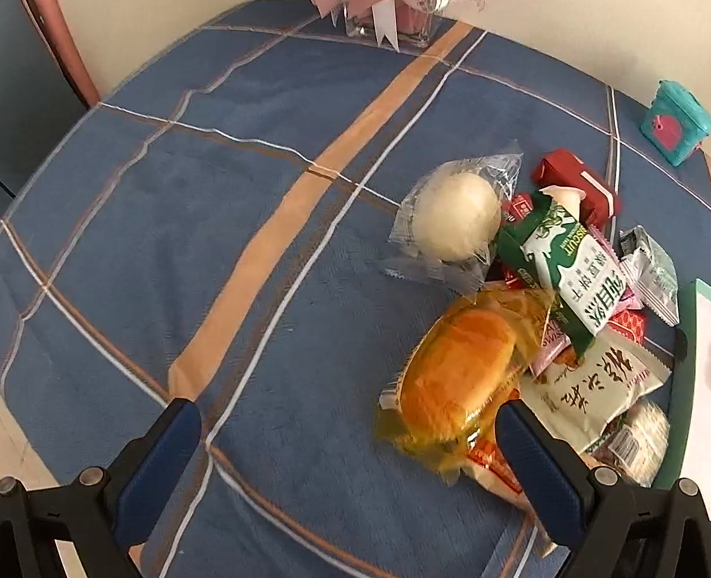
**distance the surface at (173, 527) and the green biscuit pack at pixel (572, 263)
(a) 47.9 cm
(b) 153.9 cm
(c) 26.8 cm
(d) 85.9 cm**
c

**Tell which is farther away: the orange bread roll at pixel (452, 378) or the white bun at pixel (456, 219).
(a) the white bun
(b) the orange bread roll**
a

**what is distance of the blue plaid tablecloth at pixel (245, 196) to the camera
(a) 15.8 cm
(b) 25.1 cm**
b

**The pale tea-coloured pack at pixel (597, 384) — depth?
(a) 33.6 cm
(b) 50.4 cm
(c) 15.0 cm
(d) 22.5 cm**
c

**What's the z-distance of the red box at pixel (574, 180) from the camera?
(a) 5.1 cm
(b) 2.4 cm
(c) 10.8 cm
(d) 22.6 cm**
d

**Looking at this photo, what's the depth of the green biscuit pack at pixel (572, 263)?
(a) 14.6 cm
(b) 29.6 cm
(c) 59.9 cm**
a

